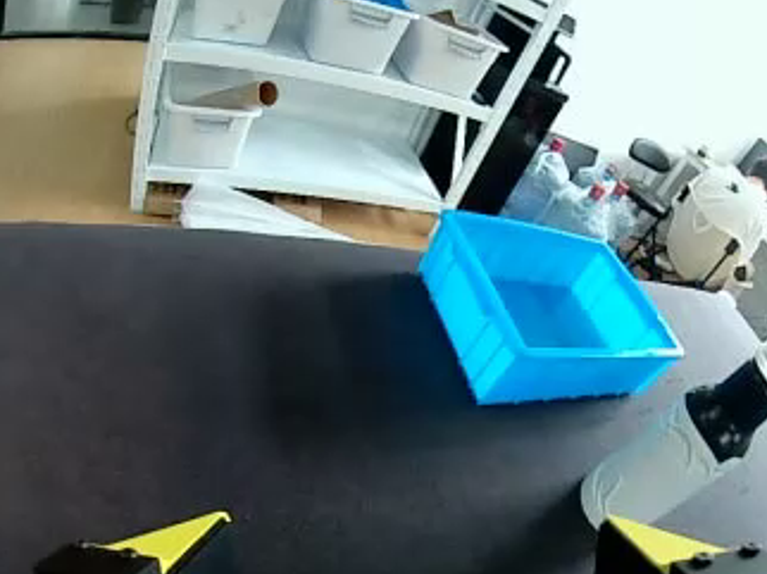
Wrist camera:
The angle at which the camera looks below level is 38°.
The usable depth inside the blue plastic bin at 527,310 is 6.8 centimeters.
